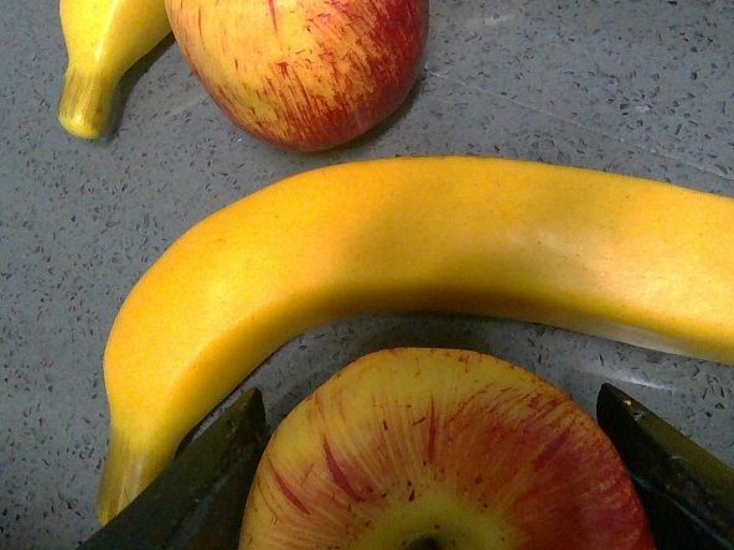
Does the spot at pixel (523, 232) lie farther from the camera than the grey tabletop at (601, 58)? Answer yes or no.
no
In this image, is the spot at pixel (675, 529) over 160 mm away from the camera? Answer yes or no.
no
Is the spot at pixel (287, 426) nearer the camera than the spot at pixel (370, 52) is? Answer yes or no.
yes
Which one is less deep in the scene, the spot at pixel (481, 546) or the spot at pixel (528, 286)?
the spot at pixel (481, 546)
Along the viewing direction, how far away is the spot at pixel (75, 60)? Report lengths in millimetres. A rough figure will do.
about 188 mm
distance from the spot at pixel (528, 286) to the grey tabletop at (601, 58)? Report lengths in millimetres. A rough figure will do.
about 95 mm
